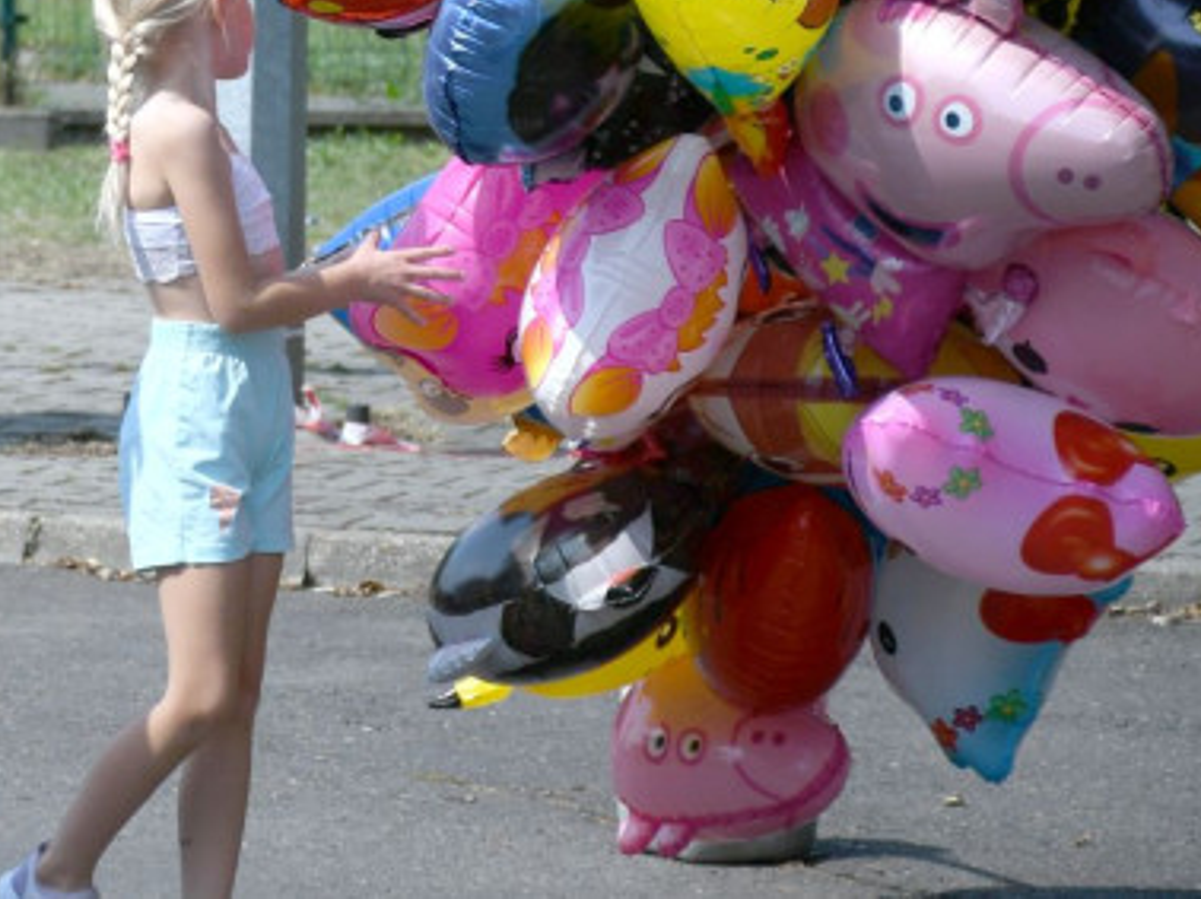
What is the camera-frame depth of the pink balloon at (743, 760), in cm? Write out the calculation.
Edges: (608, 759), (849, 759)
Real size across the line of sight ≈ 33.3 cm
Apparent size = 849 - 608 = 241 px
Focal length ≈ 8220 px
Depth = focal length · real size / apparent size = 8220 · 33.3 / 241 = 1135.8 cm
